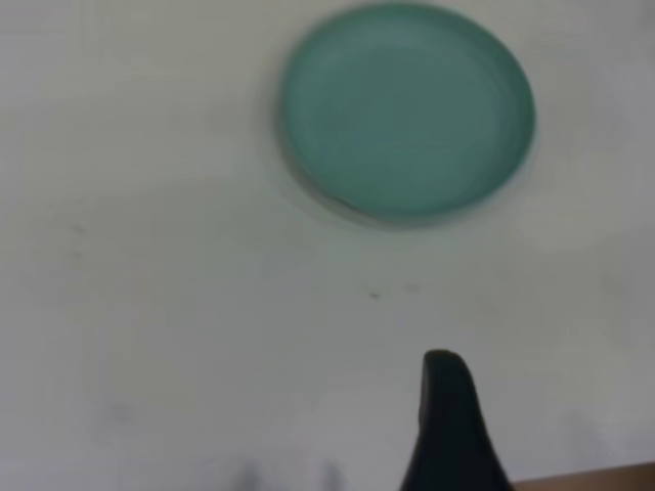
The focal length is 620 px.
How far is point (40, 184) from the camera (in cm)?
43.9
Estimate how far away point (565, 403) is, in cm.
42.8
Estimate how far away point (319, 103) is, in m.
0.486
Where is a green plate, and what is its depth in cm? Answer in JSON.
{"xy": [408, 110], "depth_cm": 49.3}
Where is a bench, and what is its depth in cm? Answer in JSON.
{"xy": [154, 338], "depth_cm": 41.1}
